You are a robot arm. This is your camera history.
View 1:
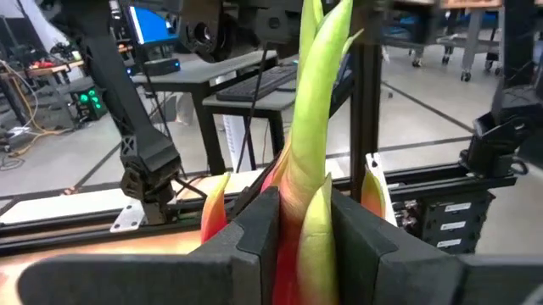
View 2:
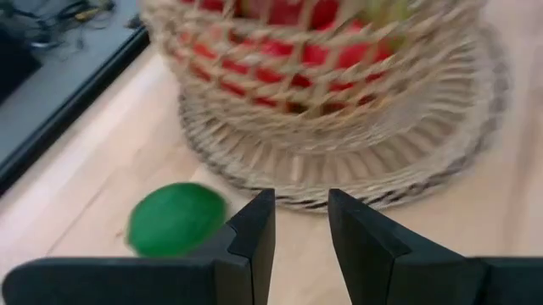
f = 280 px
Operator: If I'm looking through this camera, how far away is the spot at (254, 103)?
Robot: Around 7.8 in.
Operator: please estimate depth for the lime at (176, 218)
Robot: Around 8.7 in.
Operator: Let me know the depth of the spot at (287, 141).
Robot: Around 11.1 in.
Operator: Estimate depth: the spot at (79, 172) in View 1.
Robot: Around 104.8 in.
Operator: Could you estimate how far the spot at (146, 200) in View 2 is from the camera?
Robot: Around 9.2 in.
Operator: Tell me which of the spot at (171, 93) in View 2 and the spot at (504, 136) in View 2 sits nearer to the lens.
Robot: The spot at (504, 136) in View 2.
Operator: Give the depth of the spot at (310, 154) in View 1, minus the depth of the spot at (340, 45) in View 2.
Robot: -2.4 in.
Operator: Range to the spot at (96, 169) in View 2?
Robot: Around 12.8 in.
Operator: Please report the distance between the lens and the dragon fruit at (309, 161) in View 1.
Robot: Around 3.4 in.
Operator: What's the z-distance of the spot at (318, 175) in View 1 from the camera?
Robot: Around 3.5 in.
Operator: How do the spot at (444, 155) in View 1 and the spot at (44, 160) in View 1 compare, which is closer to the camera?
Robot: The spot at (444, 155) in View 1.
